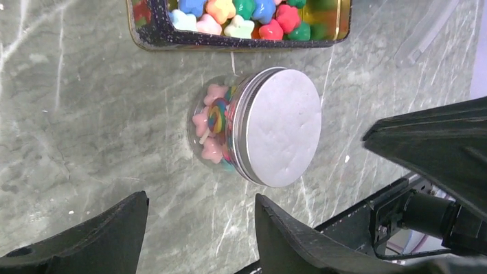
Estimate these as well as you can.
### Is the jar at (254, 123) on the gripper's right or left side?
Right.

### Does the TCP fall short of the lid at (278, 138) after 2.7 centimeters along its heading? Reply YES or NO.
YES.

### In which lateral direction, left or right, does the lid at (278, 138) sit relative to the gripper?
Right.

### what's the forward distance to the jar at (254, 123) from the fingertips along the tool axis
~5.7 centimeters.

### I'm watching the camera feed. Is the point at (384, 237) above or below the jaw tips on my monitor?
Below.

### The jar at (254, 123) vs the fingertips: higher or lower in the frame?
Higher.

